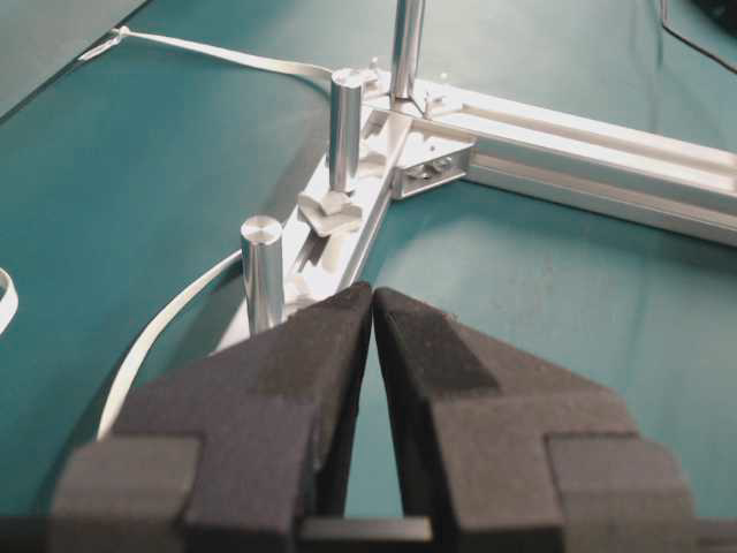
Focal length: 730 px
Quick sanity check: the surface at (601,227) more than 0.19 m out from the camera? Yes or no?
yes
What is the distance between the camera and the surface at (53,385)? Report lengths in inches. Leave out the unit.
10.4
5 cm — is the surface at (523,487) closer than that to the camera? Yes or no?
no
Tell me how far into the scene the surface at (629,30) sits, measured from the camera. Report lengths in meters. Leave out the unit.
0.474
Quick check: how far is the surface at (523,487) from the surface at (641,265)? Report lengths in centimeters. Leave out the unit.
26.0
